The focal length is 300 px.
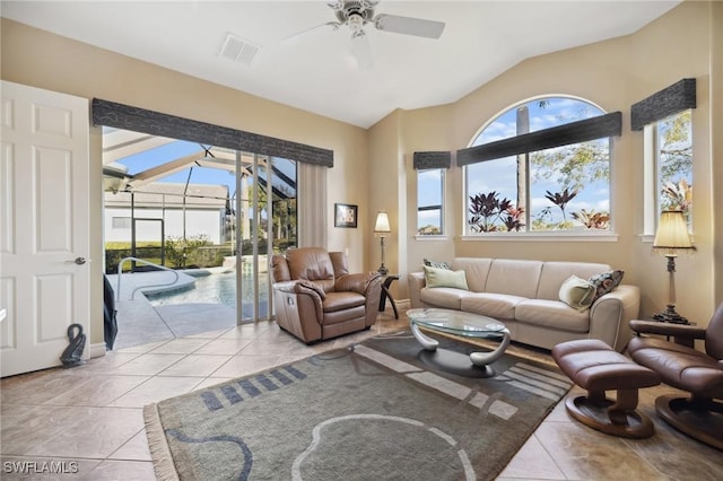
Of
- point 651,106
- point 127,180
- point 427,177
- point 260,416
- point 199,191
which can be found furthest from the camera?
point 199,191

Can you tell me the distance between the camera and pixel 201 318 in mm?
4250

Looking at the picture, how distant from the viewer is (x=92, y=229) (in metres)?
2.89

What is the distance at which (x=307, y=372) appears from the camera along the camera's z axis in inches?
101

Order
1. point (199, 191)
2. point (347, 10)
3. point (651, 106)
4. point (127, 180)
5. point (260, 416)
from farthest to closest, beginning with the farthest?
point (199, 191) > point (127, 180) > point (651, 106) > point (347, 10) > point (260, 416)

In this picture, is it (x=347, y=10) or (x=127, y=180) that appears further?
(x=127, y=180)

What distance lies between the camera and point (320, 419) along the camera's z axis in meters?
1.89

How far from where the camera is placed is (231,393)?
2197 mm

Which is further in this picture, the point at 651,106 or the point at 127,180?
the point at 127,180

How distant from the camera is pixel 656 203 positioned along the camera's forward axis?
10.2 ft

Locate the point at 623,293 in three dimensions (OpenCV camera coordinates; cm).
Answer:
(241, 48, 276)

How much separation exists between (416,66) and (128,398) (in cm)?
442

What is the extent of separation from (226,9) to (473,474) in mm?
3818

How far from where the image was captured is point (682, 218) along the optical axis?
247cm

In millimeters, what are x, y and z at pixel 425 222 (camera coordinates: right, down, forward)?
(1060, -291, 4965)

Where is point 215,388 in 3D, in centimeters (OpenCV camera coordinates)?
(-111, 112, 226)

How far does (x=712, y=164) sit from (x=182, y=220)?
396 inches

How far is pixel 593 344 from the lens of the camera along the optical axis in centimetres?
211

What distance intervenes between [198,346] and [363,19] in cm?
354

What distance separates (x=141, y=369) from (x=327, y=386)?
1.69 meters

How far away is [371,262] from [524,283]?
241 centimetres

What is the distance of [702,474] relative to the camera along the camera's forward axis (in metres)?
1.45

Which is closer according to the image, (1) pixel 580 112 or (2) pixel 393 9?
(2) pixel 393 9
